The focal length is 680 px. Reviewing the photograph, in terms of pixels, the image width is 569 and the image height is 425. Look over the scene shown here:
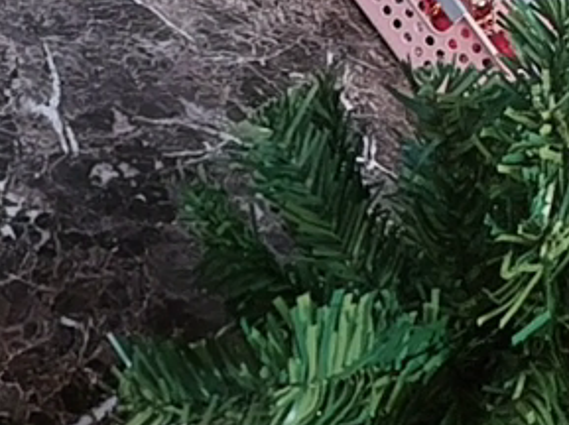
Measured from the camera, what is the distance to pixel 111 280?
0.301 metres

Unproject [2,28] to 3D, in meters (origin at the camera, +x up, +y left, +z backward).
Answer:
(0.099, 0.147, -0.327)

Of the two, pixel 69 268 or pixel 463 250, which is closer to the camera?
pixel 463 250

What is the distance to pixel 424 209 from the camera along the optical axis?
19.1cm

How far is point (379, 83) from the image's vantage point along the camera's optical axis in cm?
53.8

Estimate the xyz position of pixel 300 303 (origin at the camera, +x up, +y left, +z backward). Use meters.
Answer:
(-0.020, -0.004, -0.149)

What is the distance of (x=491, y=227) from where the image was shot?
5.66 inches

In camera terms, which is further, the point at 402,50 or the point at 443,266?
the point at 402,50

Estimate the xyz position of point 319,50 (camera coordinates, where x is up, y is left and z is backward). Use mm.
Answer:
(124, -29, -509)

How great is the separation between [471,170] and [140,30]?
272 mm

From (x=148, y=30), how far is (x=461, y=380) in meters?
0.294

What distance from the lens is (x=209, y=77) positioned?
1.350 feet

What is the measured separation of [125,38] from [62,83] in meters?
0.062

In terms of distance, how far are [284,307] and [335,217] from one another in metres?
0.075

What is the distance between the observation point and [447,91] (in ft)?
0.595

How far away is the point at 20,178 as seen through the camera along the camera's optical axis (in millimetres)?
295

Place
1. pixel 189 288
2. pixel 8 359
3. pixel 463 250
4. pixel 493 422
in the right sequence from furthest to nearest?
pixel 189 288
pixel 8 359
pixel 463 250
pixel 493 422

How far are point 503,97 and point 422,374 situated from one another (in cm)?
7.9

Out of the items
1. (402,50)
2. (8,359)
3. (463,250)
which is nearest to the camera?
(463,250)

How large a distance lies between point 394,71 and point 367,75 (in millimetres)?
46

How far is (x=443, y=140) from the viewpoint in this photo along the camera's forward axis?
7.16 inches

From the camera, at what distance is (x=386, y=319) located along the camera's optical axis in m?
0.167

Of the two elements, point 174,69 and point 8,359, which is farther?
point 174,69
